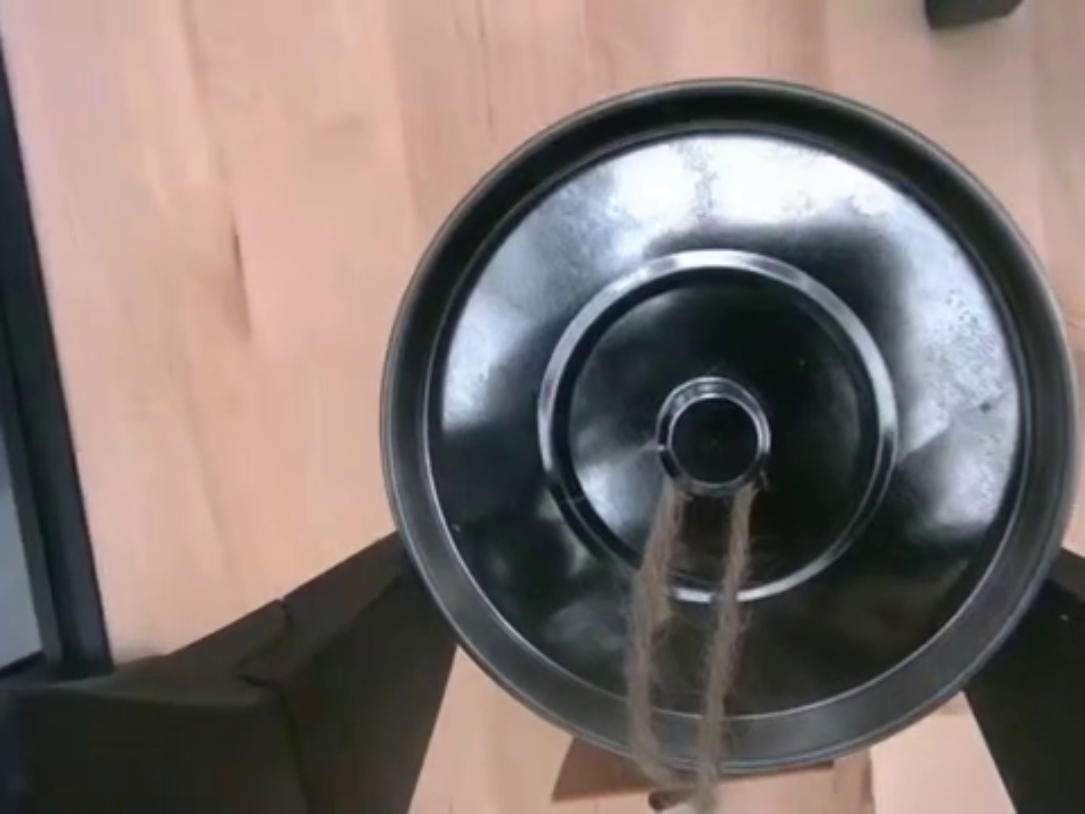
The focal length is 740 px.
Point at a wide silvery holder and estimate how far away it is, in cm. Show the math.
Position in the image: (731, 304)
Edges: (384, 443), (1075, 409)
Apparent size = sqrt((1075 - 384)^2 + (443 - 409)^2) = 692 px
Physical size ≈ 7.4 cm
Depth = focal length * physical size / apparent size = 740 * 7.4 / 692 = 7.9 cm
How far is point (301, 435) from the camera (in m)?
0.18
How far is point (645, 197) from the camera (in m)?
0.08
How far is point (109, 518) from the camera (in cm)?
18.7
